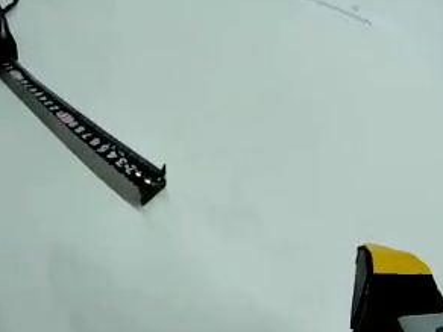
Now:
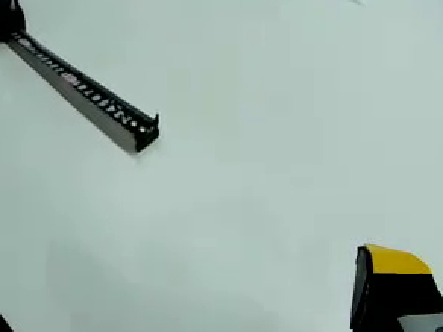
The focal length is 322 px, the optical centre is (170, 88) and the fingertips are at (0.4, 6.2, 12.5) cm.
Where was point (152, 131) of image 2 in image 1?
[158, 182]
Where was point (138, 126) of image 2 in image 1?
[143, 177]
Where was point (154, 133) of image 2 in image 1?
[160, 184]
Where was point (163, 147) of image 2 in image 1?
[168, 195]
